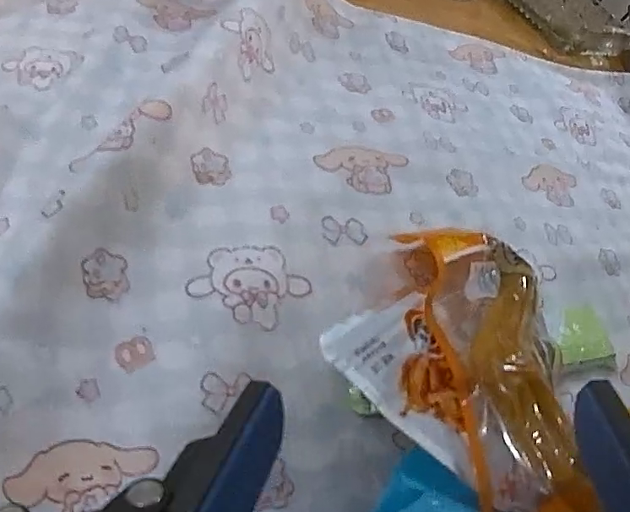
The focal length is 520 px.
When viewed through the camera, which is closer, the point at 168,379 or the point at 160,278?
the point at 168,379

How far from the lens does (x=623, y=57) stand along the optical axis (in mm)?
476

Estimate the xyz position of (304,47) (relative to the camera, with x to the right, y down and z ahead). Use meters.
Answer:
(-0.010, -0.123, 0.293)

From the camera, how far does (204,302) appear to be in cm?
18.3

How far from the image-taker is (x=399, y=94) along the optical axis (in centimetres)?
30.0

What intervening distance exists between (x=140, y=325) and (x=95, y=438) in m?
0.042

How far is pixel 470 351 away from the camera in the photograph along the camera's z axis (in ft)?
0.522

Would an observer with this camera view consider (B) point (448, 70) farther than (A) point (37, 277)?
Yes

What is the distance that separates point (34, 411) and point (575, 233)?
28.5cm

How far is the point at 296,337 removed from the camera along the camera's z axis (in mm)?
187

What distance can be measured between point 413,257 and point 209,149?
0.102 metres

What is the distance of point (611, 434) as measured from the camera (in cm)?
8.6

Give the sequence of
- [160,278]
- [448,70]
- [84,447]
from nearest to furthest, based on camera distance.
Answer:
[84,447]
[160,278]
[448,70]

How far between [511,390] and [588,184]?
23.1cm

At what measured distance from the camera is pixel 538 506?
0.408 feet

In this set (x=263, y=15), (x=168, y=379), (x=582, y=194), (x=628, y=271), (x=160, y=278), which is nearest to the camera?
(x=168, y=379)

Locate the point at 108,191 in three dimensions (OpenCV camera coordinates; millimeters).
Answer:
(-75, -22, 176)

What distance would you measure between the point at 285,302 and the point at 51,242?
89mm

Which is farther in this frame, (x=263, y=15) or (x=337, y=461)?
(x=263, y=15)

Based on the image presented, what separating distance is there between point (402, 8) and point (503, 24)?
12.5 cm

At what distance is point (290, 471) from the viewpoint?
0.157 meters

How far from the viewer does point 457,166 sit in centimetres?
27.6

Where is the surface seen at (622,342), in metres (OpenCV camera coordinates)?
(0.161, 0.047, 0.236)
